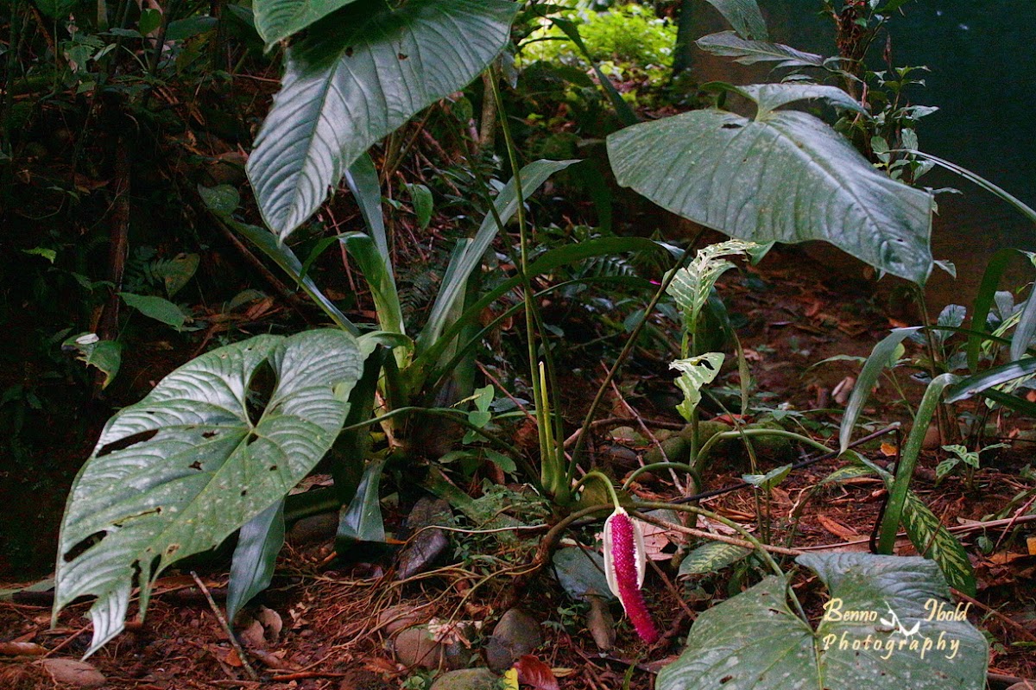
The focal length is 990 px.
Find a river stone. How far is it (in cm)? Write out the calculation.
Position in the image: (73, 673)
Edges: (40, 663), (105, 680)
Size in the image = √((105 − 40)² + (680 − 663)²) = 67 px
Actual size ≈ 8.4 cm
Depth = focal length × actual size ÷ size in the image = 990 × 8.4 ÷ 67 = 124.1 cm
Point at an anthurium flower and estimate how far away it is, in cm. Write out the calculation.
Position in the image: (628, 570)
Edges: (615, 508), (643, 641)
Size in the image = √((643 − 615)² + (641 − 508)²) = 136 px
Actual size ≈ 15.1 cm
Depth = focal length × actual size ÷ size in the image = 990 × 15.1 ÷ 136 = 109.9 cm
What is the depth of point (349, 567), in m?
1.472
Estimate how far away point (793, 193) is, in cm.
91.2
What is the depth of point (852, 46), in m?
1.691
